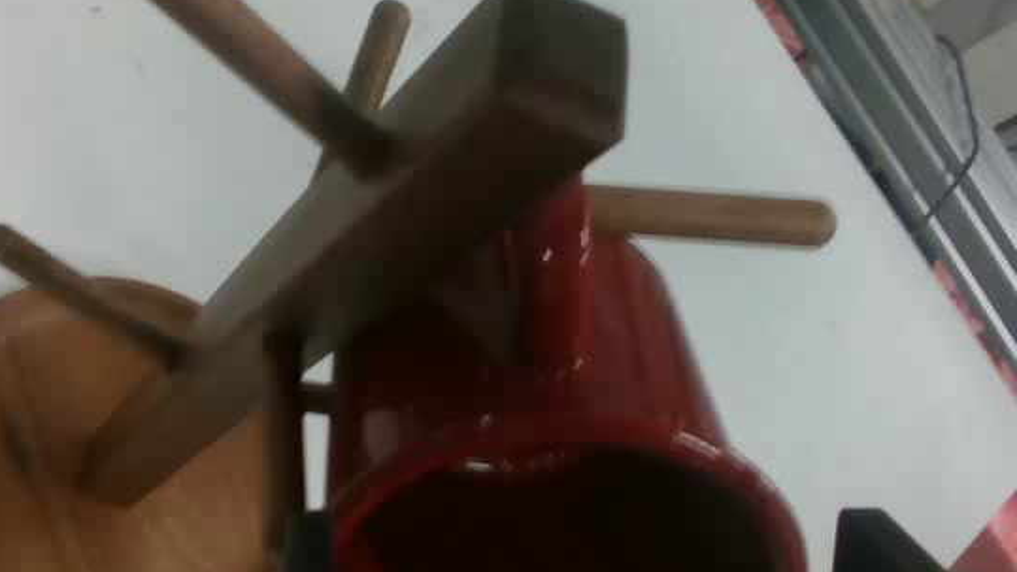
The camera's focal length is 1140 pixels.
Operator: Suppose the peg and a cup placed at the exact middle of the image trade positions. Which way does the peg travel, left or right?
Robot: left
Operator: Is the peg neither left of the centre nor in the exact middle of the photo?
Robot: yes
